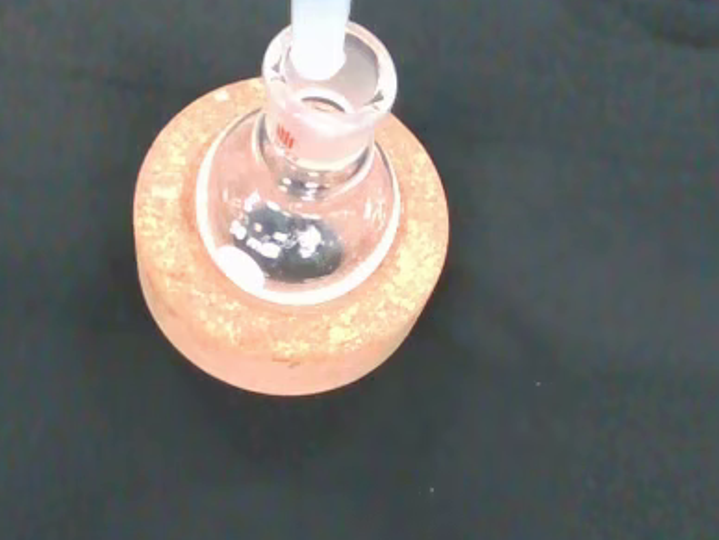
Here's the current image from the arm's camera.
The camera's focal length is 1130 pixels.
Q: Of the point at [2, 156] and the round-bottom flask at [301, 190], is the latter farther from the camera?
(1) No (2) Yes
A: 1
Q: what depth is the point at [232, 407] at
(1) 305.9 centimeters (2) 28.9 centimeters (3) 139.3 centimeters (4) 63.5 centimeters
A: 2
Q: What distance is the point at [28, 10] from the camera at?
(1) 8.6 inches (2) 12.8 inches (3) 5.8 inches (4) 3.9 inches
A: 2
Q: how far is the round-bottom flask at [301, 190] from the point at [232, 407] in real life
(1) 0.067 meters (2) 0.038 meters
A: 1
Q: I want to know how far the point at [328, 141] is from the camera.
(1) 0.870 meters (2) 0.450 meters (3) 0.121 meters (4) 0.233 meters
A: 4
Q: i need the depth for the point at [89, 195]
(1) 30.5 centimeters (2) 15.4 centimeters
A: 1
